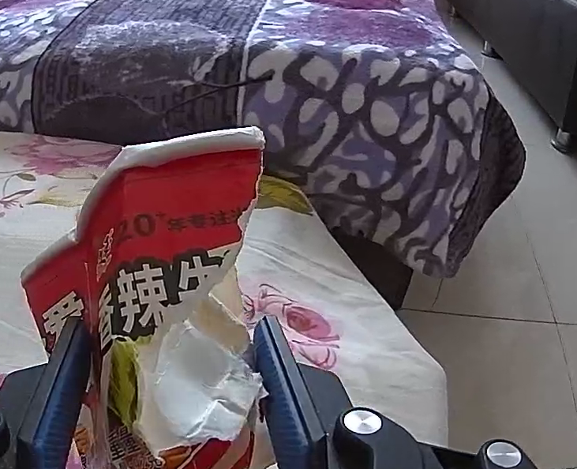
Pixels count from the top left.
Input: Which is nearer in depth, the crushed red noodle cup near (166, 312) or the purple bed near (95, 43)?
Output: the crushed red noodle cup
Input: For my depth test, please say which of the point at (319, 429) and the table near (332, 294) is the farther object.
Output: the table near (332, 294)
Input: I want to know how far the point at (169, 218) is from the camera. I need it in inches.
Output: 4.2 in
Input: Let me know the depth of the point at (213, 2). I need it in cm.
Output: 65.2 cm
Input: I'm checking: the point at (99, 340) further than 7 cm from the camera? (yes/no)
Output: yes
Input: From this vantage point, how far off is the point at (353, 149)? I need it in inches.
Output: 20.1 in
